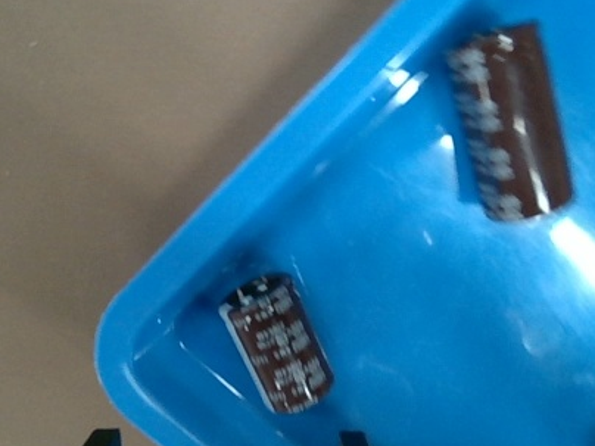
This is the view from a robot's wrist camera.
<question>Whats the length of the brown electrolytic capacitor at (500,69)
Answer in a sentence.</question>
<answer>Along its longest axis, the brown electrolytic capacitor at (500,69) measures 6.0 cm.</answer>
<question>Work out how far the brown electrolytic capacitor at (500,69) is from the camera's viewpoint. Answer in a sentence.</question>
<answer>Along the camera's viewing axis, the brown electrolytic capacitor at (500,69) is 17.5 cm out.</answer>
